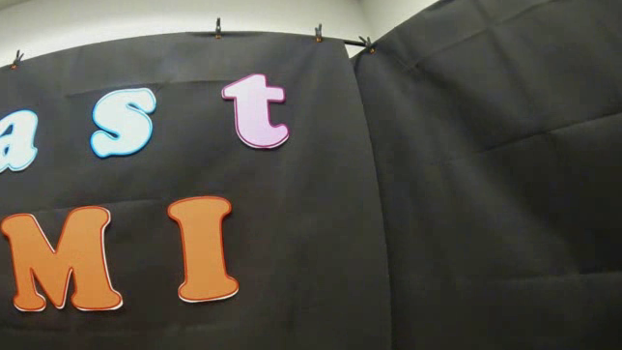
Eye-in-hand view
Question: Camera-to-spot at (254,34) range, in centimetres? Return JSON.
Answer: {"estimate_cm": 98.9}

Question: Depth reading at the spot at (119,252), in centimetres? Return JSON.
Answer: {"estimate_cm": 66.1}

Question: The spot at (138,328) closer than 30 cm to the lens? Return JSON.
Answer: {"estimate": false}

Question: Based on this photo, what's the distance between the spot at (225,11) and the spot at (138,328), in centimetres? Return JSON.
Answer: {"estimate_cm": 146.2}

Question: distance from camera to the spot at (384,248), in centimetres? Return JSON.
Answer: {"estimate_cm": 93.7}

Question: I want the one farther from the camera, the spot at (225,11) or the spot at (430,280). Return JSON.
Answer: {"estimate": "spot at (225,11)"}

